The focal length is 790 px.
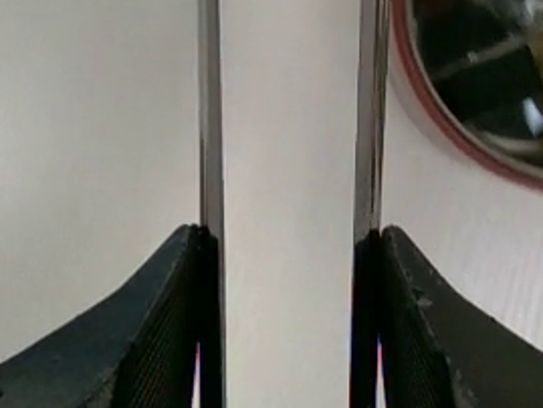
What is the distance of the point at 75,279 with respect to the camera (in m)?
0.39

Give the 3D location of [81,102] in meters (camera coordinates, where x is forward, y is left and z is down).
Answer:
(0.380, 0.090, -0.049)

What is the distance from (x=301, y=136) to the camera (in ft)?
1.23

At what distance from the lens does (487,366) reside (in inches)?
3.37

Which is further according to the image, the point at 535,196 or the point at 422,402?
the point at 535,196

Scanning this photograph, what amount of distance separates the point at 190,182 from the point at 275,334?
8.2 centimetres

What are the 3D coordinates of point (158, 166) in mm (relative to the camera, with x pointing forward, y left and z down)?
(381, 53, -18)

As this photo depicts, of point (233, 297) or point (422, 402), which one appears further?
point (233, 297)

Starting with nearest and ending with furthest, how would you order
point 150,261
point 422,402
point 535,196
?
point 422,402, point 150,261, point 535,196

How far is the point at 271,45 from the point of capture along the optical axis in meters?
0.37

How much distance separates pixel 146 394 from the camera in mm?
90

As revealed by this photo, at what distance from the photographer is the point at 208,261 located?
0.14 meters

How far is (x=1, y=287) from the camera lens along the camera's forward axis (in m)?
0.39

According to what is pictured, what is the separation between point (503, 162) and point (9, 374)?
0.23 metres

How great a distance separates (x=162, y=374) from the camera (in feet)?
0.33

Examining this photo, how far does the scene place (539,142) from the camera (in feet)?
1.15

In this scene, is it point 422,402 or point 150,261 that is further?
point 150,261

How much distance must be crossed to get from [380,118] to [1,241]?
19.1 cm

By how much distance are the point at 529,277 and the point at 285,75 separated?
0.15 meters

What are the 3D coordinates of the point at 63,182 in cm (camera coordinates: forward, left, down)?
(38.4, 9.9, -1.1)

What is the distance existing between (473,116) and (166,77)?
14.6 centimetres

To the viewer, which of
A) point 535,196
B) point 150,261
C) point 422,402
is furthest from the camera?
point 535,196
